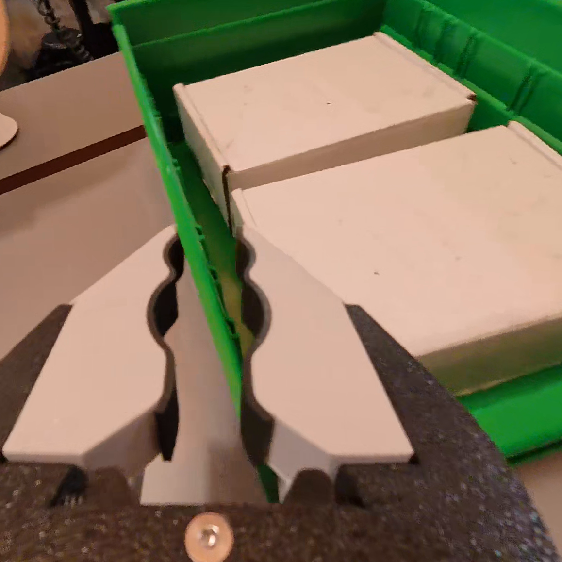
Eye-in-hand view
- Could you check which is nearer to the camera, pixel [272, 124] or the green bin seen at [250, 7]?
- pixel [272, 124]
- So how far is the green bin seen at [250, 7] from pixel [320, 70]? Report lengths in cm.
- 6.8 cm
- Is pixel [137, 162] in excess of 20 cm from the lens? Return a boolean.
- true
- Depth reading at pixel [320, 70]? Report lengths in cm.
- 26.8 cm
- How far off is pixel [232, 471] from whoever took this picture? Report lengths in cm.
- 17.5 cm
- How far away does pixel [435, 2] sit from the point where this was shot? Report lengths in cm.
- 27.2 cm
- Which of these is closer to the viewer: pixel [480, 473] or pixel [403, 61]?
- pixel [480, 473]
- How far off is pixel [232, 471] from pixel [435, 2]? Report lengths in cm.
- 30.8 cm
